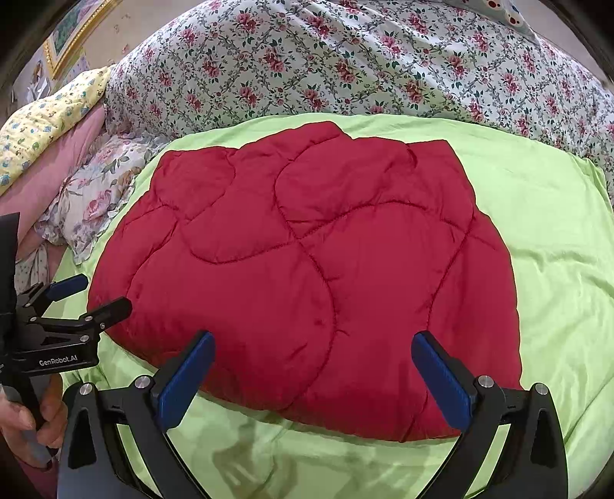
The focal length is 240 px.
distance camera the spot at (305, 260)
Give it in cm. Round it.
roughly 17 cm
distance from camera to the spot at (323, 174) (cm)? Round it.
roughly 21 cm
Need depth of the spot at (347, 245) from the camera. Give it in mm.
roughly 167 mm
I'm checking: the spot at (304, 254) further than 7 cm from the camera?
yep
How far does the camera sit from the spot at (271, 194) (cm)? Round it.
roughly 20 cm
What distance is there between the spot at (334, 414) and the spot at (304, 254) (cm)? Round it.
roughly 11 cm
